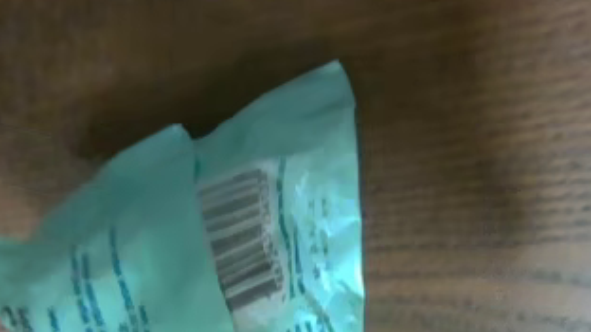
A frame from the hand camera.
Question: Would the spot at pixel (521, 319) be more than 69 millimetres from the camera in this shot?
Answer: Yes

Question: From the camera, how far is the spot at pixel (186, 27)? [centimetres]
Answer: 13.1 centimetres

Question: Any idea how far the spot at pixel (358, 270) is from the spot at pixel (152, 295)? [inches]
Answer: 1.8 inches

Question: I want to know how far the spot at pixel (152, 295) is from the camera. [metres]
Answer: 0.107 metres

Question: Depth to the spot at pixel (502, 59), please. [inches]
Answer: 4.6 inches

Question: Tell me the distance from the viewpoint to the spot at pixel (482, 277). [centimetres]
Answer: 12.7 centimetres

